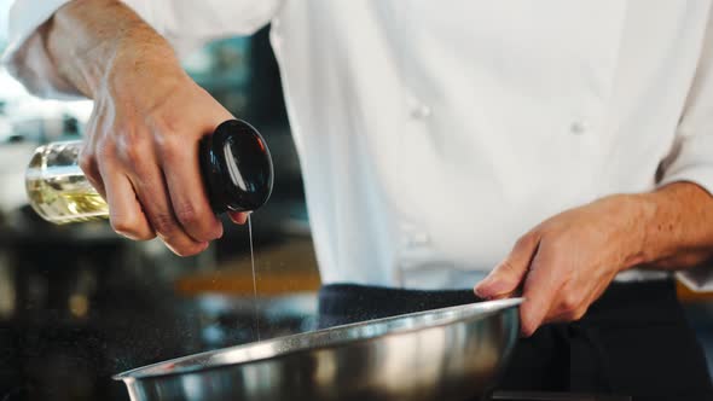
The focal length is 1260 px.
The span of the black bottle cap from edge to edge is 0.067m.
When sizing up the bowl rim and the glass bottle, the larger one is the bowl rim.
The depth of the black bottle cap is 0.919m.
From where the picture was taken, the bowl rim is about 0.851m away.
